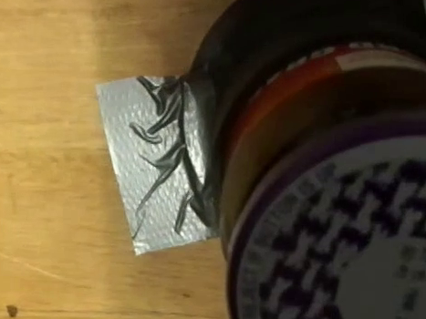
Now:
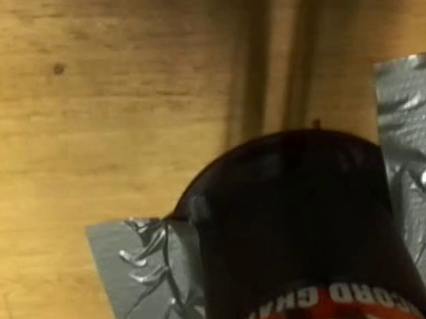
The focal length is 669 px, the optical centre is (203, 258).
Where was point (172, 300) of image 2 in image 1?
[188, 190]
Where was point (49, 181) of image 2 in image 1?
[60, 25]
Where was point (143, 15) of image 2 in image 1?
out of view
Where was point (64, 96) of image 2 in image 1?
out of view
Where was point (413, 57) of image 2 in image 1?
out of view
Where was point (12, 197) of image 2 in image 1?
[21, 44]
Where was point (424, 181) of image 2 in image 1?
out of view
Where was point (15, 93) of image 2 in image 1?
out of view
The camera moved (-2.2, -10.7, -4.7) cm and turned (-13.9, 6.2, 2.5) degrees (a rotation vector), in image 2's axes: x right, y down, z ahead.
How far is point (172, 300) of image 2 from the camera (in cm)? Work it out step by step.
Same point in image 1: (188, 190)
Lens distortion: small
With the camera's turn undone = (188, 190) rotated by (13.9, -6.2, -2.5) degrees = (105, 19)
Shift in y = 19 - 300 = -281 px
Pixels from centre = 19 - 258 = -239 px
Depth = (focal length * move down - pixels from centre * move ahead) / shift = (669 * (-10.7) - (-239) * (-4.7)) / (-281) = (-7158.3 - 1123.3) / (-281) = -8281.6 / (-281) = 29.5 cm
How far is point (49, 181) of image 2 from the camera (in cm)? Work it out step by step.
Same point in image 1: (60, 25)
Lens distortion: small
With the camera's turn undone = (60, 25) rotated by (13.9, -6.2, -2.5) degrees = (-58, -181)
Shift in y = -181 - 181 = -362 px
Pixels from centre = -181 - 258 = -439 px
Depth = (focal length * move down - pixels from centre * move ahead) / shift = (669 * (-10.7) - (-439) * (-4.7)) / (-362) = (-7158.3 - 2063.3) / (-362) = -9221.6 / (-362) = 25.5 cm
